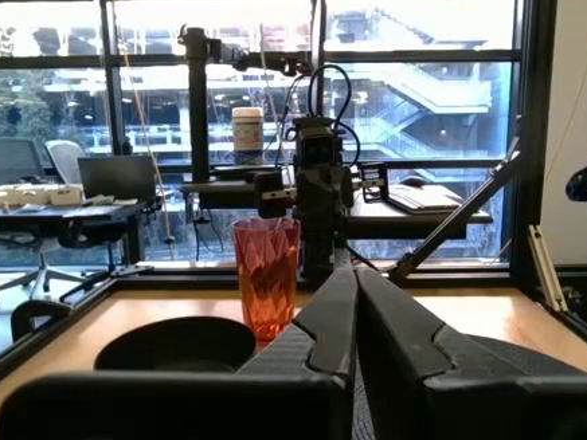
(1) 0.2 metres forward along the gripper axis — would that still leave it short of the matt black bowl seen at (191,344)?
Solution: yes
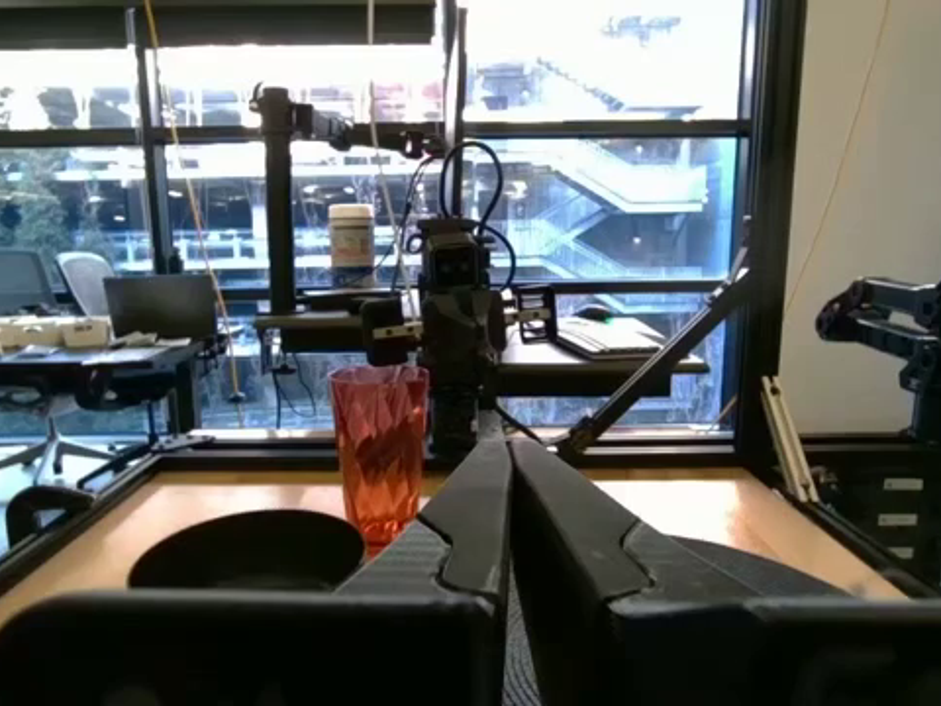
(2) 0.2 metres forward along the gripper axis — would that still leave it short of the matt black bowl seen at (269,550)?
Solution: yes
